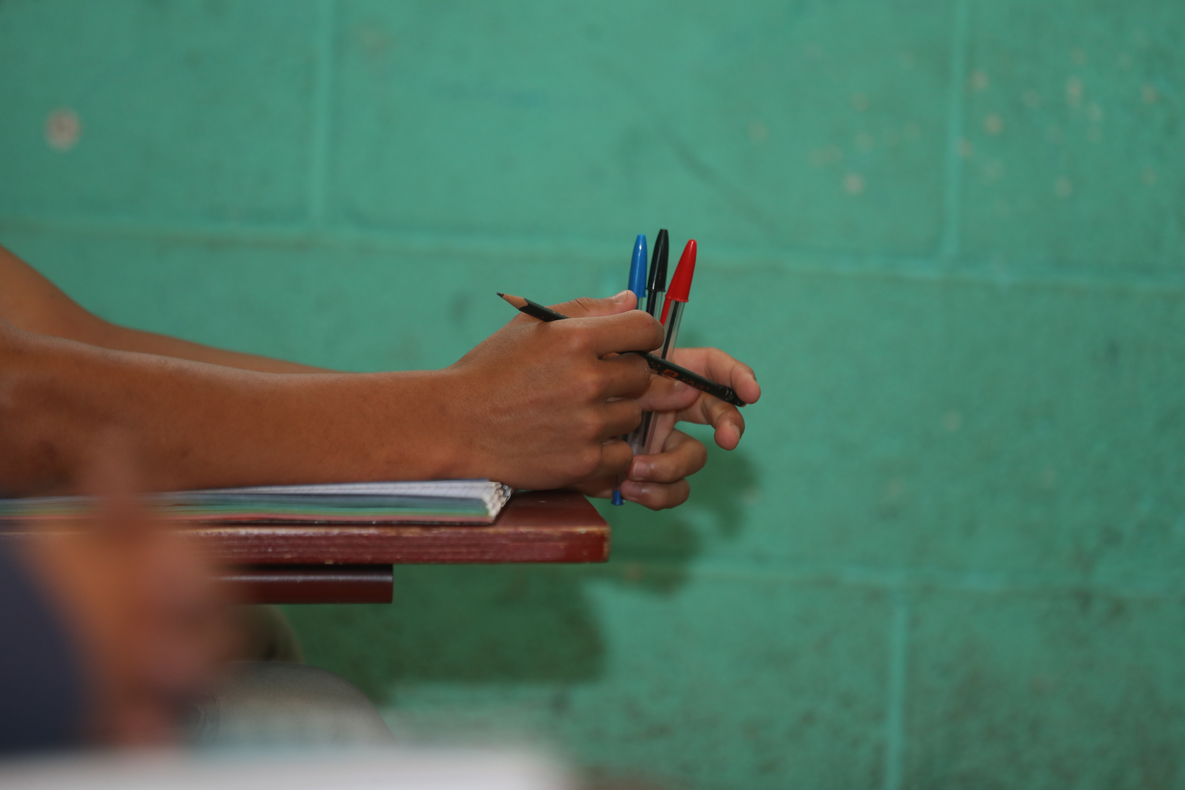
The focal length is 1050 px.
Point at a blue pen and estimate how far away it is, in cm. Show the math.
Location: (641, 295)
Edge pixels: (617, 504), (641, 233)
Size in the image = sqrt((641 - 617)^2 + (504 - 233)^2) = 272 px
Real size ≈ 14.9 cm
Distance from the camera = focal length * real size / size in the image = 1050 * 14.9 / 272 = 57.5 cm
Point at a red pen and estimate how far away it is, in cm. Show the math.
Location: (673, 320)
Edge pixels: (642, 448), (692, 239)
Size in the image = sqrt((692 - 642)^2 + (448 - 239)^2) = 215 px
Real size ≈ 11.8 cm
Distance from the camera = focal length * real size / size in the image = 1050 * 11.8 / 215 = 57.6 cm
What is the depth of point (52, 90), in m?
0.843
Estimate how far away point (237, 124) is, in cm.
85.2
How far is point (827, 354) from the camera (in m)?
0.870
